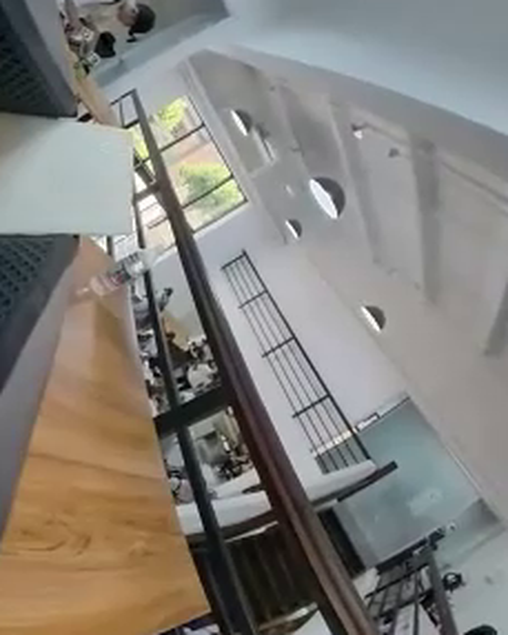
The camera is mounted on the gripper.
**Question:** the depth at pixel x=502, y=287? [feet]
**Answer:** roughly 11.7 feet

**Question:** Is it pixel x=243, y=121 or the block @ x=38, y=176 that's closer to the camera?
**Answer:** the block @ x=38, y=176

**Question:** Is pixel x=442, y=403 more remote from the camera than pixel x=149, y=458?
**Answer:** yep

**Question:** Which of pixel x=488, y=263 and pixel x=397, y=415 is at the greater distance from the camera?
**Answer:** pixel x=397, y=415

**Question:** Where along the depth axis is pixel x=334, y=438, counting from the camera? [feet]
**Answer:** roughly 17.5 feet

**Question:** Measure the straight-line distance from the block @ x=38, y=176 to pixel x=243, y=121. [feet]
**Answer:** roughly 17.8 feet

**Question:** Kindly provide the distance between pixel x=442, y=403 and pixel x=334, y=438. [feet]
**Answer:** roughly 5.4 feet

